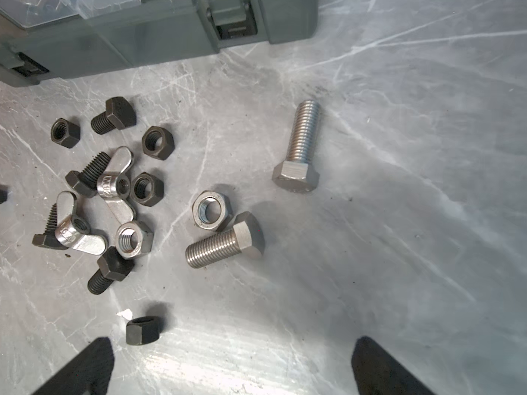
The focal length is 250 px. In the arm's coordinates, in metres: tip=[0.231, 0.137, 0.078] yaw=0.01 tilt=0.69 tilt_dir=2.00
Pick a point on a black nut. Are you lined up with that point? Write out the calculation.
Black nut: at (142, 329)
Spot straight below the gripper: (263, 309)
Gap right in the picture ~ -0.074 m
Gap up in the picture ~ -0.012 m
Picture right, in the arm's axes = (cos(yaw), sin(yaw)) = (cos(0.01), sin(0.01)) = (1.000, 0.010)
Picture up, in the arm's axes = (-sin(yaw), cos(yaw)) = (-0.010, 1.000)
Move = gap right * picture right + gap up * picture up = -0.074 * (1.000, 0.010) + (-0.012) * (-0.010, 1.000) = (-0.074, -0.013) m
Goal = tip + move = (0.231, 0.137) + (-0.074, -0.013) = (0.157, 0.124) m
Length of the move = sqrt((-0.074)**2 + (-0.013)**2) = 0.075 m
Lined up (within 0.02 m)? 0.075 >= 0.02, so no
